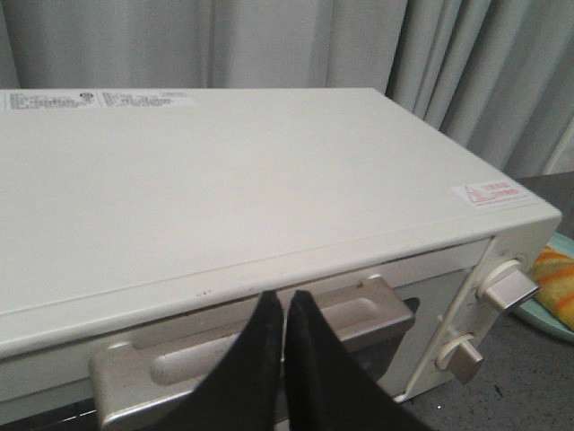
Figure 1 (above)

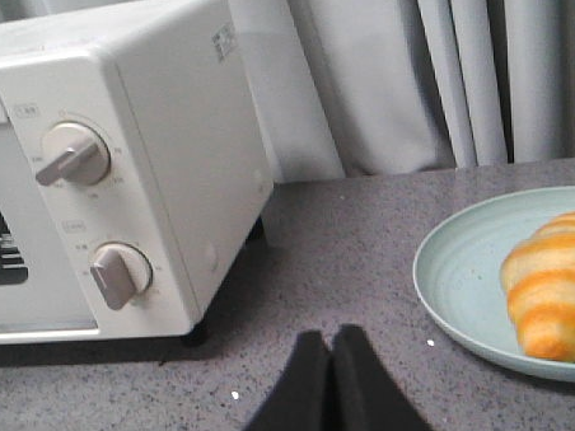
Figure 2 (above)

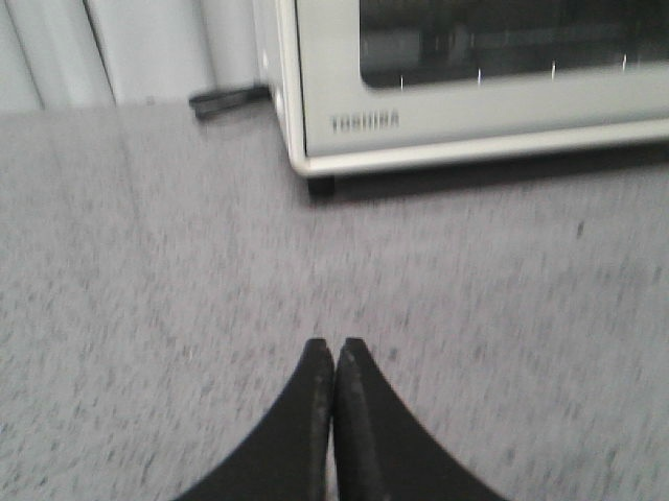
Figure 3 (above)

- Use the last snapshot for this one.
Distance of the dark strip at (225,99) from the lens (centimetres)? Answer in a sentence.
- The dark strip at (225,99) sits about 51.4 centimetres away.
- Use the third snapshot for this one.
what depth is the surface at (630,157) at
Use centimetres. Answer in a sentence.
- Its depth is about 37.0 centimetres.
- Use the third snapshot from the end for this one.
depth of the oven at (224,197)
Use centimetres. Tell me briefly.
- 22.6 centimetres.
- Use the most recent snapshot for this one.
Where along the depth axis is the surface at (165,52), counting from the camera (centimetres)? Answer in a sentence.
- Its depth is about 54.7 centimetres.
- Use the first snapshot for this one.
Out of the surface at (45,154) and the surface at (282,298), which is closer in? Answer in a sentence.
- The surface at (282,298) is in front.
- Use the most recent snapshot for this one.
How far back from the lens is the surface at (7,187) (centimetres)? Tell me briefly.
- Estimated at 38.6 centimetres.
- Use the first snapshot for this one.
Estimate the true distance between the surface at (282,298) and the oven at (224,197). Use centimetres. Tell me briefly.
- About 12.7 centimetres.
